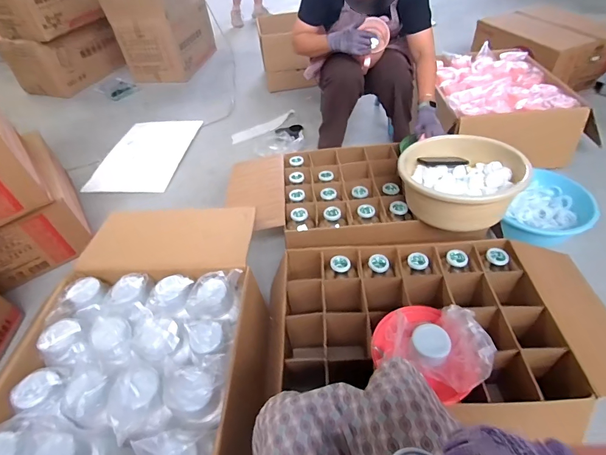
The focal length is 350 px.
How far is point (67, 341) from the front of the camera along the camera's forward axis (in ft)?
2.902

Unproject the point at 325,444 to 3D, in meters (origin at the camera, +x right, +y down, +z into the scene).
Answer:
(0.034, 0.327, 0.526)

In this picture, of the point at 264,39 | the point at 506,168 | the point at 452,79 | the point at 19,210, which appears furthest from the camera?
the point at 264,39

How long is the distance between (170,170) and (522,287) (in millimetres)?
1808

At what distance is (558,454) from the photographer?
0.313 metres

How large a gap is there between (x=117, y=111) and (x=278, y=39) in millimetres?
1170

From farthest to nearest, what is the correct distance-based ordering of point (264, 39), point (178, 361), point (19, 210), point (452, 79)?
1. point (264, 39)
2. point (452, 79)
3. point (19, 210)
4. point (178, 361)

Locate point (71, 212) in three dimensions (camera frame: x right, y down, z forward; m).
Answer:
(-0.867, -0.056, 1.303)

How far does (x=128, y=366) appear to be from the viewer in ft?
2.749

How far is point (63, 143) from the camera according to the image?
2142 millimetres

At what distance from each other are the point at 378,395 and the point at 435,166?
32.72 inches

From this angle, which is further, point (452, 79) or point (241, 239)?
point (452, 79)

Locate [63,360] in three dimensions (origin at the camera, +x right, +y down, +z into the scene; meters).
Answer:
(-0.597, 0.332, 0.869)

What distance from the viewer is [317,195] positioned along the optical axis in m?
1.271

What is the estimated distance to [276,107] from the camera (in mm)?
2126

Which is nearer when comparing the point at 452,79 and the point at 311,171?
the point at 311,171

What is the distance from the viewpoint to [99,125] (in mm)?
2262

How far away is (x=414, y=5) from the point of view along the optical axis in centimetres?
140.6

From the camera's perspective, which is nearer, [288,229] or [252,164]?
[288,229]

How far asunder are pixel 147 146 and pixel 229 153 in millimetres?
531

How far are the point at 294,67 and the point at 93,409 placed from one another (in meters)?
2.161

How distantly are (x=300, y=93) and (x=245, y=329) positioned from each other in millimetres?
1756

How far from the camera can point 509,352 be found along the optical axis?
821mm
